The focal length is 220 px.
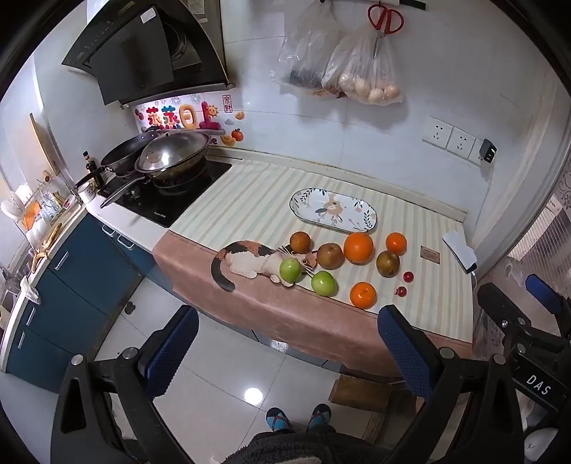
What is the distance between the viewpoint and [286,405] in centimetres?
93.9

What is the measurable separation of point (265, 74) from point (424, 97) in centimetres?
51.5

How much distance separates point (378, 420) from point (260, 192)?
1.29 meters

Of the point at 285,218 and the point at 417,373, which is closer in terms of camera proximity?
the point at 417,373

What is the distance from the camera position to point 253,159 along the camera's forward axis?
0.88 m

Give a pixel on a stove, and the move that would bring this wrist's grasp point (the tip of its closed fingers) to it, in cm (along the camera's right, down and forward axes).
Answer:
[168,193], offset (-46.1, -22.5, 61.8)

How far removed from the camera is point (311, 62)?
0.42m

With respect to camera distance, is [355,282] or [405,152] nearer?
[355,282]

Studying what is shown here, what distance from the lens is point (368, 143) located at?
644 mm

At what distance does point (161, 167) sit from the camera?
2.045 ft

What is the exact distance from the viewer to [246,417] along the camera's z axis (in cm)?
88.0

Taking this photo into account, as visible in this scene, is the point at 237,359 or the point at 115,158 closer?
the point at 115,158

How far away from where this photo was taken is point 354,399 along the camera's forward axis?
866 mm

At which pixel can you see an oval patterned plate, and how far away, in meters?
(334,211), 0.674 meters

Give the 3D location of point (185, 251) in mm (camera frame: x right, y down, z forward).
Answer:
(-294, 28, 588)

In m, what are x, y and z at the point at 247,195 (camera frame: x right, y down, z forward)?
(-0.136, -0.163, 0.739)

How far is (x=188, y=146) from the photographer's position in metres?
0.68

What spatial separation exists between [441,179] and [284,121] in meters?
0.60

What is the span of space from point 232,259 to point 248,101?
1.909 feet
